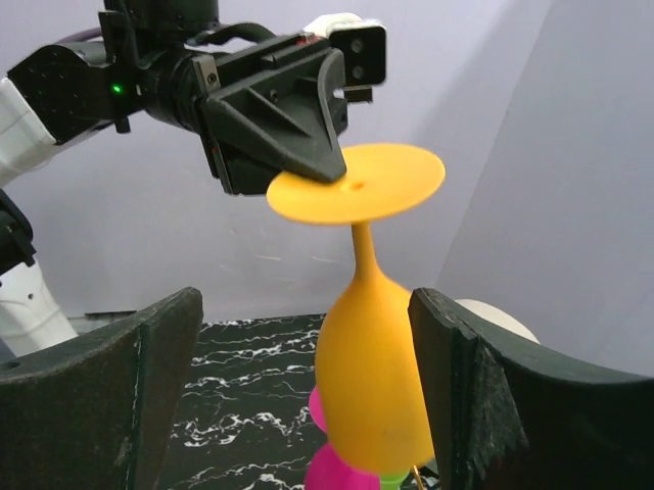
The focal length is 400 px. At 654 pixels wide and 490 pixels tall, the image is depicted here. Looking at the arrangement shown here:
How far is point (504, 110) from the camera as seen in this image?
33.29 inches

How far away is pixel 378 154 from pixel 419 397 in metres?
0.124

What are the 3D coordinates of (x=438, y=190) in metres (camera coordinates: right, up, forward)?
(0.252, 0.133, 0.909)

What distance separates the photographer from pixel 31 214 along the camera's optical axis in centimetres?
66.5

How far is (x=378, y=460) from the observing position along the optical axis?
8.60 inches

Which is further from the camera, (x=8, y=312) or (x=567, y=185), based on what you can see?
(x=567, y=185)

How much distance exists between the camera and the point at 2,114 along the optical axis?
11.83 inches

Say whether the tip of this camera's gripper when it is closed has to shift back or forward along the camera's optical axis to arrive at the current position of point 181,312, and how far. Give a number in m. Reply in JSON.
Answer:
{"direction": "back", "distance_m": 0.025}

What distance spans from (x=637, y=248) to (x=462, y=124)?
38.8 centimetres

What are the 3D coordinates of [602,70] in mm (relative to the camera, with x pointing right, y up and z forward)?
(465, 302, 673)

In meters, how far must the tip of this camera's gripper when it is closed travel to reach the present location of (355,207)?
0.038

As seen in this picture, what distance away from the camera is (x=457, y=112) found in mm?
812

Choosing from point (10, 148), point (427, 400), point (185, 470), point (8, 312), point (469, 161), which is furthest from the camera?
point (469, 161)

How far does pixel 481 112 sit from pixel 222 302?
0.686m

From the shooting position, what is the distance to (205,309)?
87.5 cm

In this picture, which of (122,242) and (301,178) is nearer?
(301,178)

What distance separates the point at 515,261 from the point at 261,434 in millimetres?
612

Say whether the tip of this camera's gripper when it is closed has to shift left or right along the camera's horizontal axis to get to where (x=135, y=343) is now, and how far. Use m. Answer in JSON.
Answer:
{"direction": "left", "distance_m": 0.038}

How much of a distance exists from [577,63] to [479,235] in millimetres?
388

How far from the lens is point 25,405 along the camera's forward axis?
6.0cm

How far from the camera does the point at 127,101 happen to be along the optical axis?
0.283m

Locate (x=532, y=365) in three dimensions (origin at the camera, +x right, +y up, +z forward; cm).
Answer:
(3.7, -2.1, 7.2)

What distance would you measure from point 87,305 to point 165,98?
2.209ft

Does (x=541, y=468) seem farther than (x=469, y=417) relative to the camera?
No

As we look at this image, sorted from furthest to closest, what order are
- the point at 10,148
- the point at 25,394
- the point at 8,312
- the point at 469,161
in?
the point at 469,161
the point at 8,312
the point at 10,148
the point at 25,394

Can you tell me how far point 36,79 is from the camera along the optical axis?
28.1cm

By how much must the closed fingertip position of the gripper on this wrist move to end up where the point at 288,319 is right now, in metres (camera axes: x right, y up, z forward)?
(-0.081, -0.144, 0.774)
